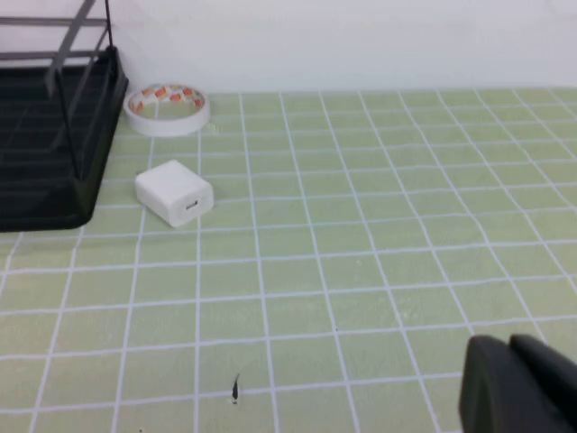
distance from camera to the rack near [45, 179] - 0.454 m
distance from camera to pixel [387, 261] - 0.452 m
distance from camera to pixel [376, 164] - 0.561 m
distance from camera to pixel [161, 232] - 0.464 m
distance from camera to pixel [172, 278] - 0.425 m
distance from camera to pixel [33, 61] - 0.667 m
